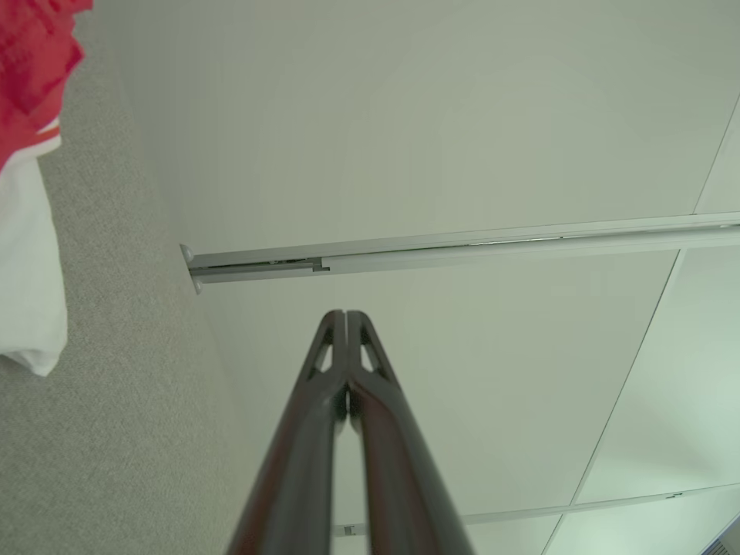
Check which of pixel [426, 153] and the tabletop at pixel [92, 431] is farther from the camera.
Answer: pixel [426, 153]
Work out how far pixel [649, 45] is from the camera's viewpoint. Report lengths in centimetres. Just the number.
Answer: 62.4
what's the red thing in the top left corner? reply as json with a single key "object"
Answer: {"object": "red fabric"}
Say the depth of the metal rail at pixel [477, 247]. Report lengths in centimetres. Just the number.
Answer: 76.9
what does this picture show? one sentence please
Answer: a tilted view past a closed two-finger gripper, with red and white fabric on a grey speckled surface at the left and pale wall panels with metal strips filling the rest.
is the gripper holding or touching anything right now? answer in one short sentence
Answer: no, its fingers are closed with nothing between them.
